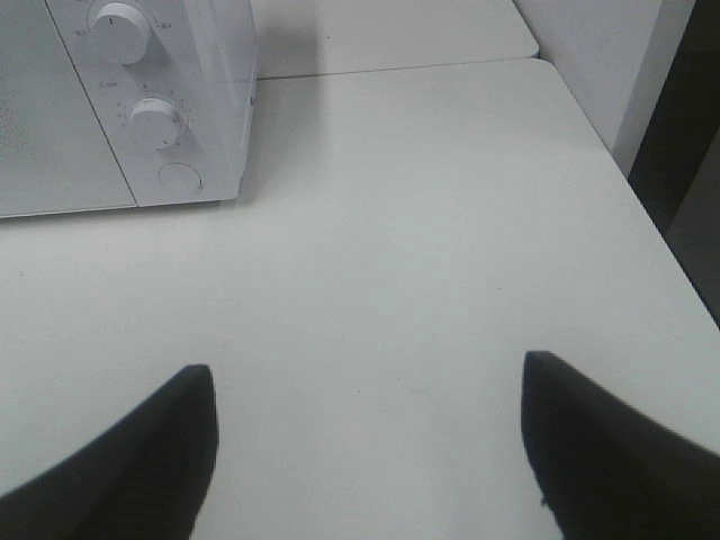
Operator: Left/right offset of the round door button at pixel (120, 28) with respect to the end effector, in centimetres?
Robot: left by 15.3 cm
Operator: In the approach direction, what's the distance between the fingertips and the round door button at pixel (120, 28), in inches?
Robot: 12.1 in
